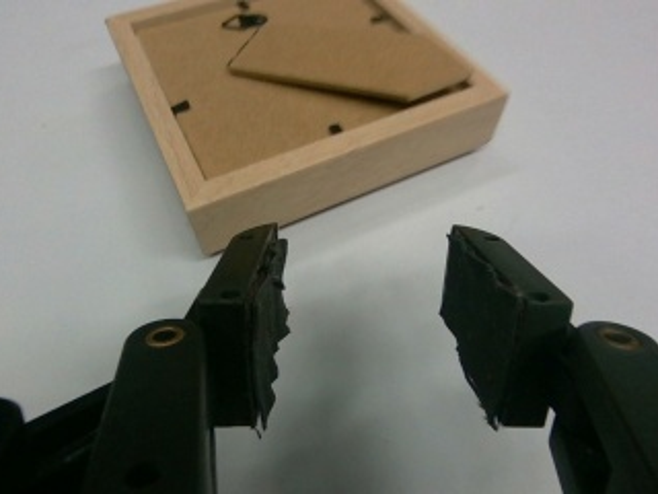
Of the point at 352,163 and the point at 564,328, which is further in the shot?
the point at 352,163

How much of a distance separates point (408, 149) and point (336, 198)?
0.03m

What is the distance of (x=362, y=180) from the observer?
164 millimetres

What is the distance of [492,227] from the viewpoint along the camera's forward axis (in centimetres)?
16.5

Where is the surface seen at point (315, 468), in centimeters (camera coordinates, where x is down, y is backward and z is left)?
(6.0, -12.0, 0.4)

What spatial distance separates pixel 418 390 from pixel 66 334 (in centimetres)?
11.2

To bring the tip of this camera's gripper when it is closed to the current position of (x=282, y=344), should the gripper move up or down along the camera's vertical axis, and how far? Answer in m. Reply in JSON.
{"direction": "down", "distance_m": 0.023}

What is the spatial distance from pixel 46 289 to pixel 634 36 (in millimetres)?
300

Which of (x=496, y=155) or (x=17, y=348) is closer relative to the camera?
(x=17, y=348)

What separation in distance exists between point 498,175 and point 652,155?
69 millimetres

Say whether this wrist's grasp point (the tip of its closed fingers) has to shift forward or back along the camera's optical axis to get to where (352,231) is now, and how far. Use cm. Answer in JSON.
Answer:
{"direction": "forward", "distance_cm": 5.1}

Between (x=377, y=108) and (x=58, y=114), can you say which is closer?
(x=377, y=108)

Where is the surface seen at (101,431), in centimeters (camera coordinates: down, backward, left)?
(2.2, -5.3, 2.7)

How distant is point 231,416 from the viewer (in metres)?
0.08

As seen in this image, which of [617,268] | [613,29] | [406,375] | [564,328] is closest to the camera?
[564,328]

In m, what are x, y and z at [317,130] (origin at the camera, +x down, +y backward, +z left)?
(-0.041, -0.157, 0.004)

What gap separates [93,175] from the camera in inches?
7.02

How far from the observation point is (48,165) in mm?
182

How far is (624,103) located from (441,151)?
102mm

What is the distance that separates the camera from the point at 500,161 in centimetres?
18.5

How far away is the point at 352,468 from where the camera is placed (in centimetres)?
12.0

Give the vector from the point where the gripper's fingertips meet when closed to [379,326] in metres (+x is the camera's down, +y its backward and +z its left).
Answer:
(0.018, -0.030, -0.008)

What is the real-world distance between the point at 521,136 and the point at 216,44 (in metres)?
0.14

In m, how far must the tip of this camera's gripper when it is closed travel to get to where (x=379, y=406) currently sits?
0.04

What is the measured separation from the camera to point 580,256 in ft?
0.52

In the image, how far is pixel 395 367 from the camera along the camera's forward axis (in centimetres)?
13.6

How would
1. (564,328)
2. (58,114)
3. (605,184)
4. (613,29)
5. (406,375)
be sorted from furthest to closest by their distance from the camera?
(613,29) → (58,114) → (605,184) → (406,375) → (564,328)
